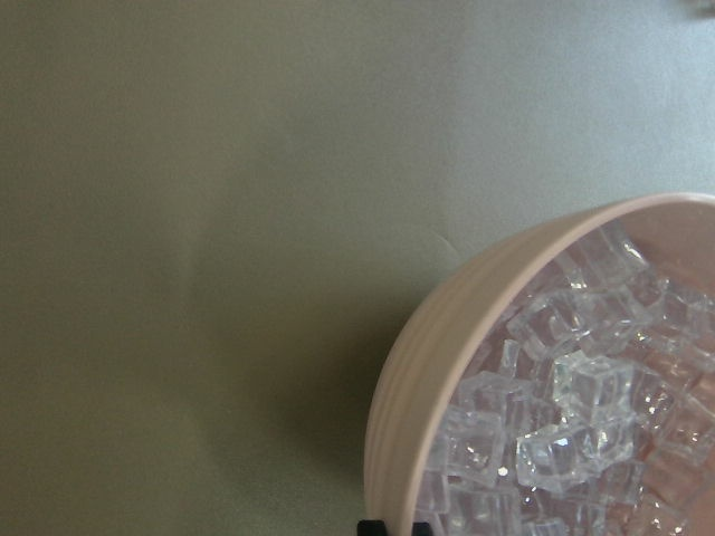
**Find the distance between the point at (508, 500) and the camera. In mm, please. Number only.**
207

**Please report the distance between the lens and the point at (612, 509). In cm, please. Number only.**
23.6

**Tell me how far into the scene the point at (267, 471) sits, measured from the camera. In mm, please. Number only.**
219

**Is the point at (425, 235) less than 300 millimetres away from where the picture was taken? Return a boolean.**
true

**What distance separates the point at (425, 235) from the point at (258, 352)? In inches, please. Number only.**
3.7

